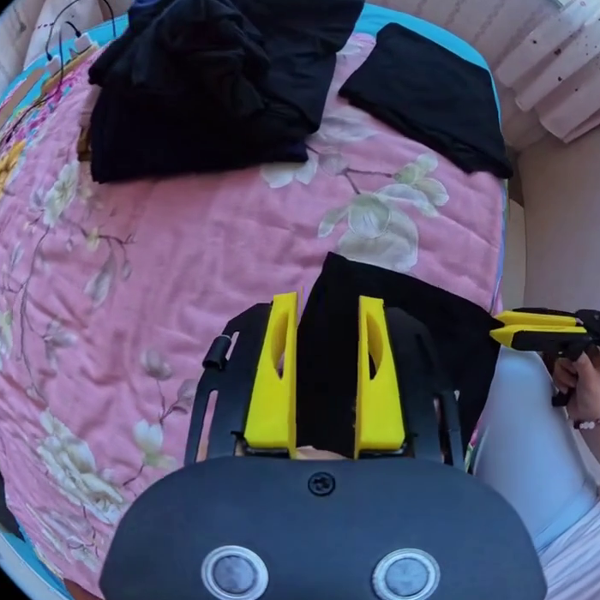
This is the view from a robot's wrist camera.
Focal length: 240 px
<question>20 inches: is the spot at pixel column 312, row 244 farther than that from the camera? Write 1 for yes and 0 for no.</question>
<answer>0</answer>
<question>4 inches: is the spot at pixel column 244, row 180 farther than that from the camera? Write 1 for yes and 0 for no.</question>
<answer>1</answer>
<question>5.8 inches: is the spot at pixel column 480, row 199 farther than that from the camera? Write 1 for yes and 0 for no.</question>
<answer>1</answer>
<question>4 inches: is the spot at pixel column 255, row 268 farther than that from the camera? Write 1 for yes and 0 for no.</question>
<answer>1</answer>
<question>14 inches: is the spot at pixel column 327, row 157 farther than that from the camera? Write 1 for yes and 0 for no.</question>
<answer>0</answer>
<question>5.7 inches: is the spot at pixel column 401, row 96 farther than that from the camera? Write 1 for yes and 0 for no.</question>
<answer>1</answer>
